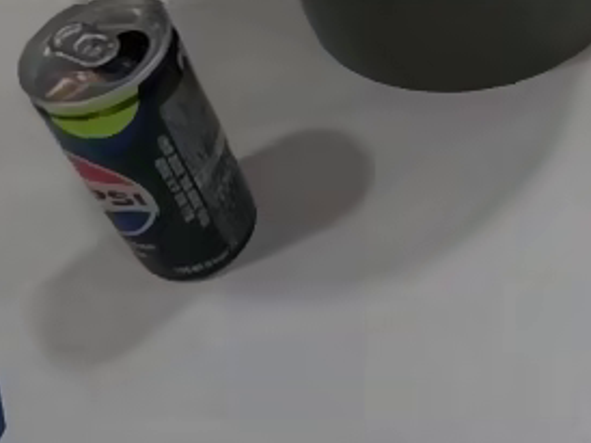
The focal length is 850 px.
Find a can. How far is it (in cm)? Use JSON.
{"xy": [124, 96], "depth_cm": 26.1}
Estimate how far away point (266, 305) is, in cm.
32.2
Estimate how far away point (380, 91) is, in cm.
38.4
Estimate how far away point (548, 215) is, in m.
0.321
